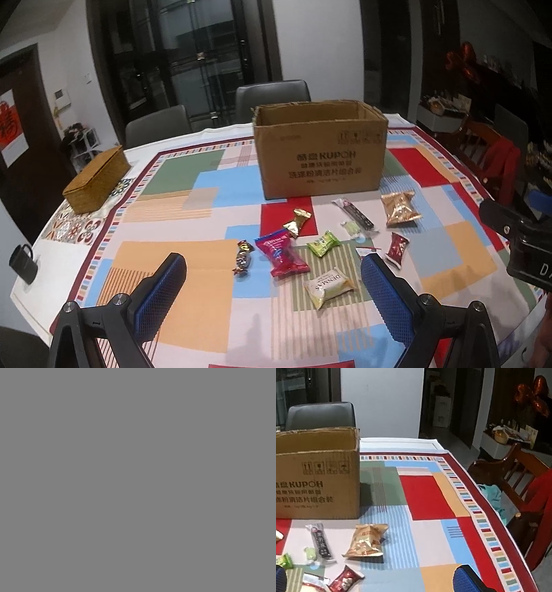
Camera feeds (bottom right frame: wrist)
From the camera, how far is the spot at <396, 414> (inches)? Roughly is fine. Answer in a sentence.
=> The spot at <396, 414> lies at roughly 58 in from the camera.
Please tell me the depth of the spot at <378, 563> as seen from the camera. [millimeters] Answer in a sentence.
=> The camera sees the spot at <378, 563> at a depth of 313 mm.
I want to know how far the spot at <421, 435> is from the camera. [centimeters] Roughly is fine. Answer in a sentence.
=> From the lens, the spot at <421, 435> is about 303 cm away.
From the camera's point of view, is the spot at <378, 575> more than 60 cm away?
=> No
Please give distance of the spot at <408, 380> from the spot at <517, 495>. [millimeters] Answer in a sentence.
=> distance from the spot at <408, 380> to the spot at <517, 495> is roughly 1068 mm
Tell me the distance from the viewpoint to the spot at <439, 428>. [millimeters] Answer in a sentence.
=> Along the camera's viewing axis, the spot at <439, 428> is 3694 mm out.
